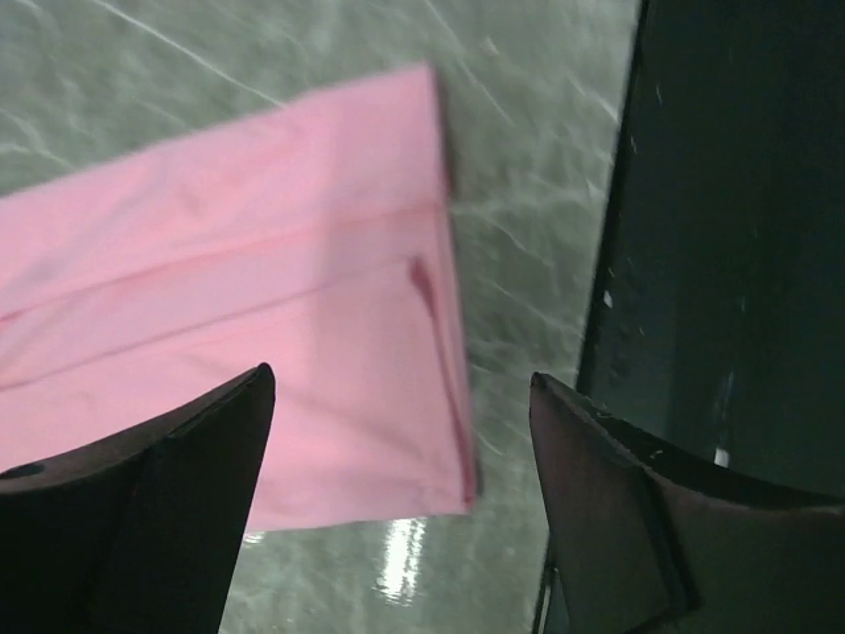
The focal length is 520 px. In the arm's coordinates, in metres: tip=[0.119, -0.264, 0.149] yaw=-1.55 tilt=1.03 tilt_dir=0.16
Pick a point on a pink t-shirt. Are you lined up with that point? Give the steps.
Pink t-shirt: at (266, 330)
Where the gripper would land if lowered vertically: (466, 386)
Error right in the image ≈ -0.117 m
Error up in the image ≈ 0.031 m
Image right, in the arm's axes = (cos(yaw), sin(yaw)) = (cos(-1.55), sin(-1.55)) = (0.021, -1.000)
Image up, in the arm's axes = (-sin(yaw), cos(yaw)) = (1.000, 0.021)
Move = error right · image right + error up · image up = -0.117 · (0.021, -1.000) + 0.031 · (1.000, 0.021) = (0.029, 0.118) m
Goal = tip + move = (0.119, -0.264) + (0.029, 0.118) = (0.148, -0.146) m
Length of the move = √(0.029² + 0.118²) = 0.122 m
Lined up (within 0.02 m)? 0.122 ≥ 0.02, so no
